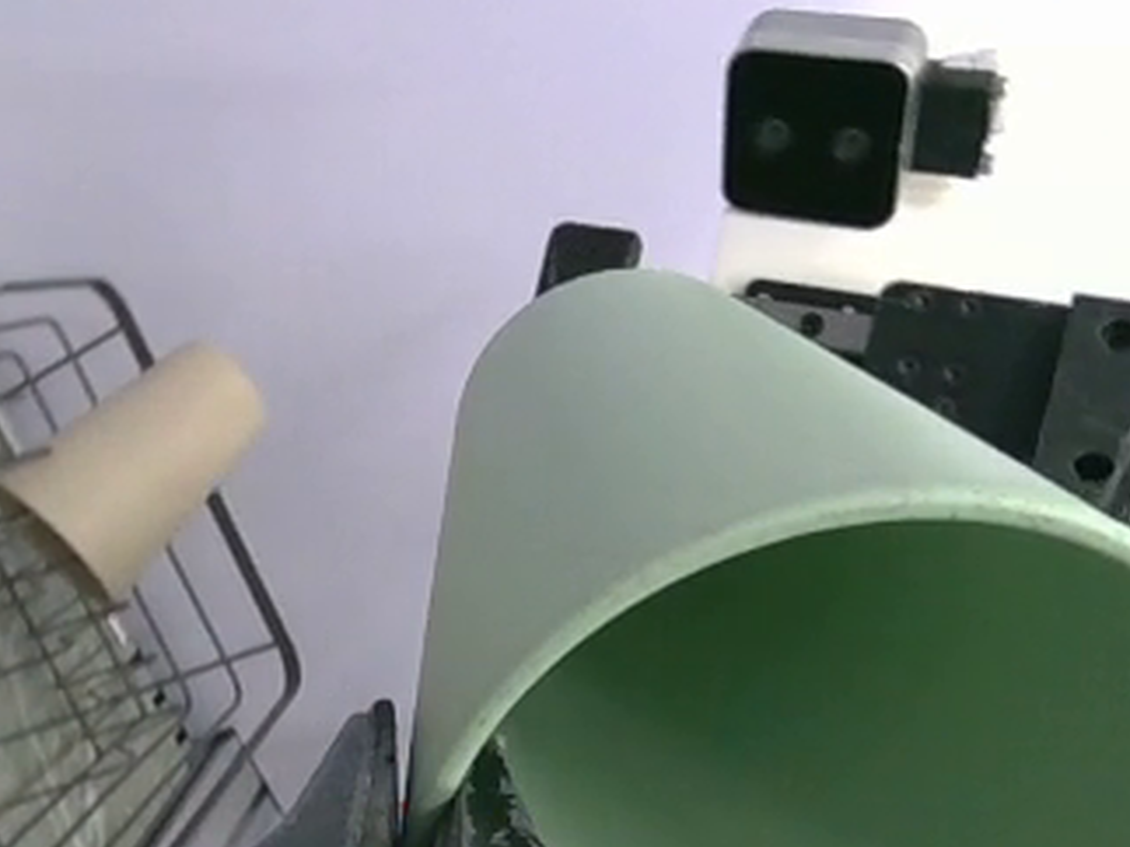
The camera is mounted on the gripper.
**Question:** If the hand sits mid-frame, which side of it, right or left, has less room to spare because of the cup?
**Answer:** Left.

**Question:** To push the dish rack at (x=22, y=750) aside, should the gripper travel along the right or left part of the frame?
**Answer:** Left.

